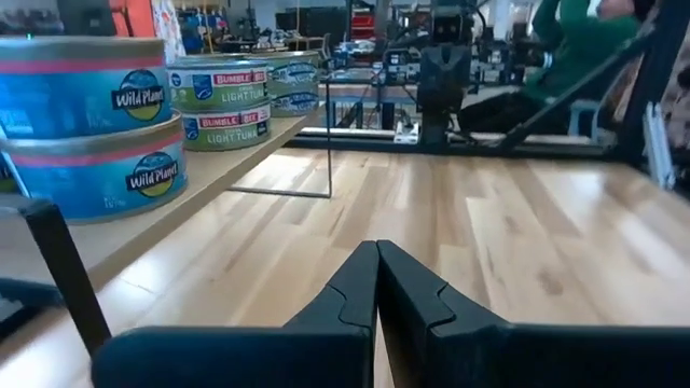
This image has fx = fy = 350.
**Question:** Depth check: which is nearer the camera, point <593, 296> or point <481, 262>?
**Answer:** The nearer one is point <593, 296>.

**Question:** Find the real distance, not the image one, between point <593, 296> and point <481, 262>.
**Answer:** The distance is about 0.105 m.

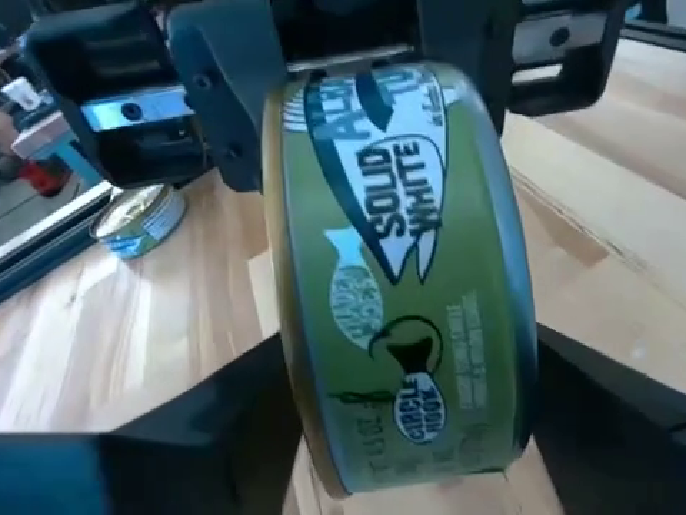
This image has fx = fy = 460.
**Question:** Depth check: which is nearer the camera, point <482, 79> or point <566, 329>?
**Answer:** The nearer one is point <482, 79>.

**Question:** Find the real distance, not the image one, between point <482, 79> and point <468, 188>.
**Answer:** The distance is about 0.064 m.

